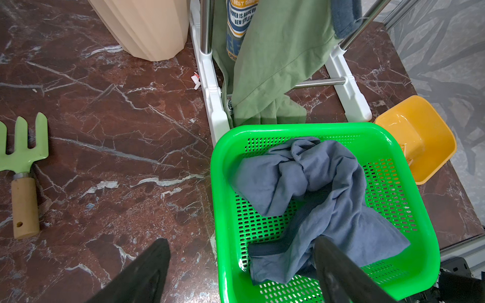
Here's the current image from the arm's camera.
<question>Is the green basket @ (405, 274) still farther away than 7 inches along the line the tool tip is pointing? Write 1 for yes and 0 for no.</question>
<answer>0</answer>
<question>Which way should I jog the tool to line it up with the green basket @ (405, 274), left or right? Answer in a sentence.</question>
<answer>Compared with the jaws, the green basket @ (405, 274) is off to the right.</answer>
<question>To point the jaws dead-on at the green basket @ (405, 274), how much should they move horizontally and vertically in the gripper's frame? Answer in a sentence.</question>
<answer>The in-plane displacement from the gripper axis to the green basket @ (405, 274) amounts to 10.6 inches right and 8.1 inches down.</answer>
